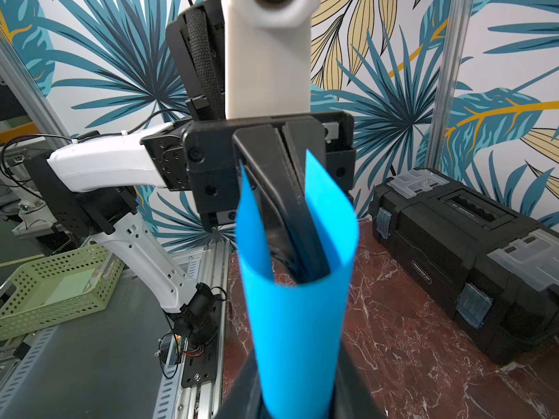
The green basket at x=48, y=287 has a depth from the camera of 815 millimeters.
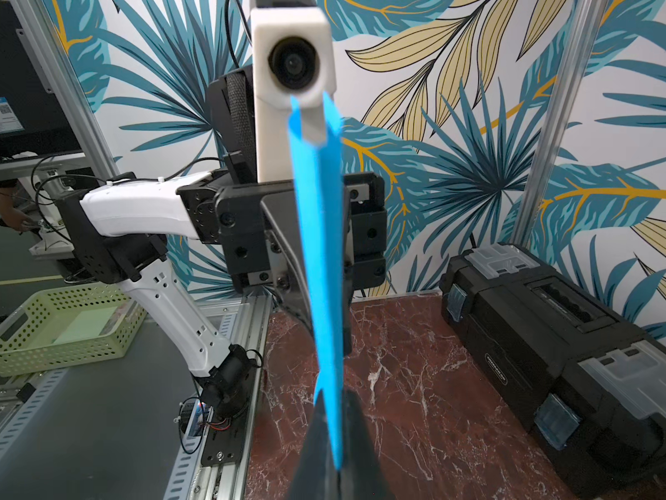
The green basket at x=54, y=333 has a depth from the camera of 780 millimeters.
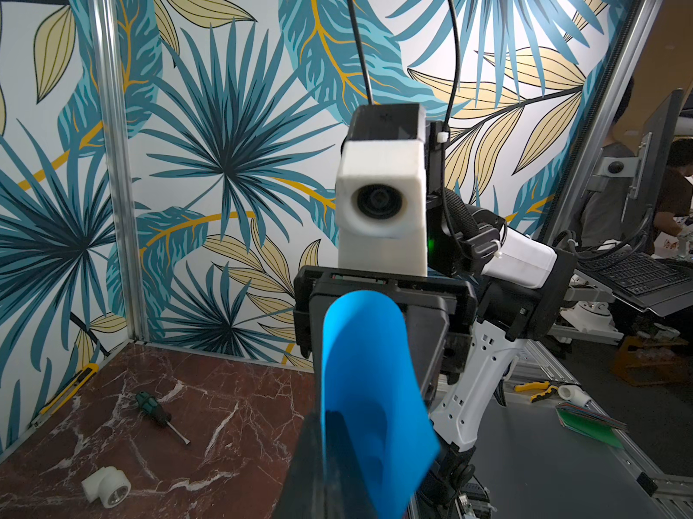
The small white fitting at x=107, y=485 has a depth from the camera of 428 millimeters.
